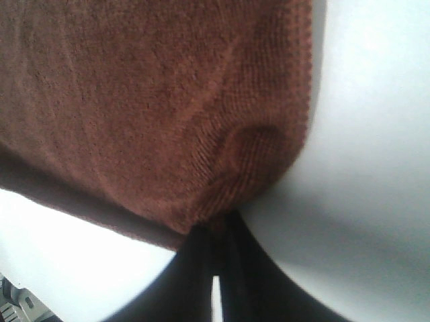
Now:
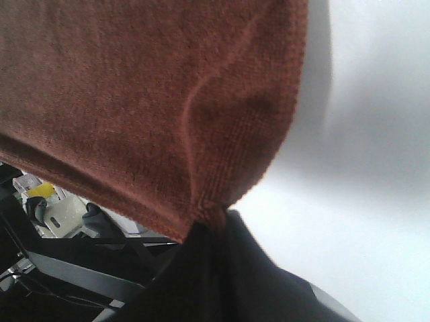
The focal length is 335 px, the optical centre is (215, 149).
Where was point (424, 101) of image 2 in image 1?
out of view
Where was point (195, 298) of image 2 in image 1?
on the gripper
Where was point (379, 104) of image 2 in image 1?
out of view
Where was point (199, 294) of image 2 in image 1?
on the gripper
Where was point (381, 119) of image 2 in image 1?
out of view
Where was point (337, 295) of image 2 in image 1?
out of view
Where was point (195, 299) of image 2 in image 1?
on the gripper
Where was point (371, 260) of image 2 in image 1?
out of view
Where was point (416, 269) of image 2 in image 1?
out of view
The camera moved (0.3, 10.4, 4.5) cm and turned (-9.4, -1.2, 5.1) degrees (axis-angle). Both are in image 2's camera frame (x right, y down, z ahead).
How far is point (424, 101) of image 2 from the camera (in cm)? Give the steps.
Match in image 1: out of view, so can't triangulate
Depth ≈ 8.6 cm
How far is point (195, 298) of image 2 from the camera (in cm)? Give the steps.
Match in image 1: it moves with the camera, so can't triangulate
Depth ≈ 6.8 cm
